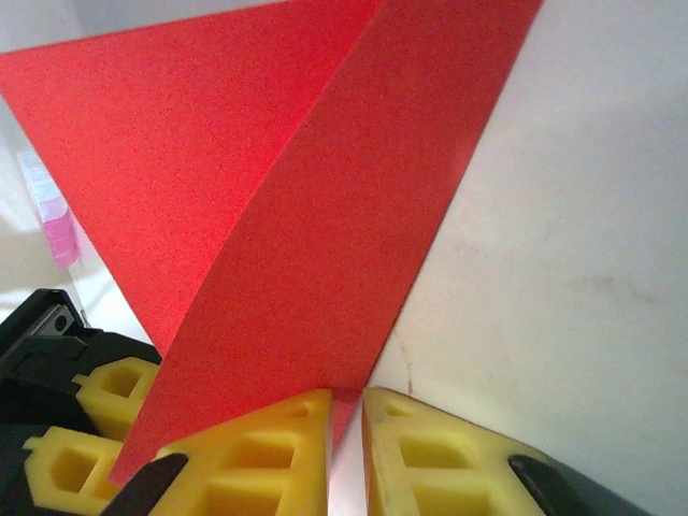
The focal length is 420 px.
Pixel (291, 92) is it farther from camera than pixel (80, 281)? no
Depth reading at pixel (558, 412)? ~5.9cm
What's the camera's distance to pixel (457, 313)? ~6.8cm
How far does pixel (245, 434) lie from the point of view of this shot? ~7.1cm
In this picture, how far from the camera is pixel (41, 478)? ~11.0cm
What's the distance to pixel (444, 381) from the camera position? ~7.5cm
